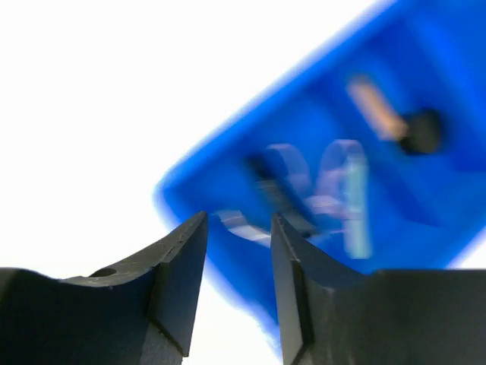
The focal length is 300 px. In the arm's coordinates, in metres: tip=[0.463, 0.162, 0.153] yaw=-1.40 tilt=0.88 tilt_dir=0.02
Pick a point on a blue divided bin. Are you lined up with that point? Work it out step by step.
Blue divided bin: pixel (421, 51)
Going straight down, the gripper lands at: (219, 199)
Offset right in the picture ≈ 0.172 m
Offset up in the picture ≈ 0.132 m
Picture right, in the arm's axes = (cos(yaw), sin(yaw)) = (cos(-1.40), sin(-1.40)) = (0.170, -0.985)
Picture up, in the arm's axes = (-sin(yaw), cos(yaw)) = (0.985, 0.170)
Move = offset right × picture right + offset up × picture up = 0.172 × (0.170, -0.985) + 0.132 × (0.985, 0.170) = (0.159, -0.147) m
New position = tip + move = (0.463, 0.162) + (0.159, -0.147) = (0.622, 0.015) m
Distance to move = √(0.159² + (-0.147)²) = 0.217 m
Lined up (within 0.02 m)? 0.217 ≥ 0.02, so no
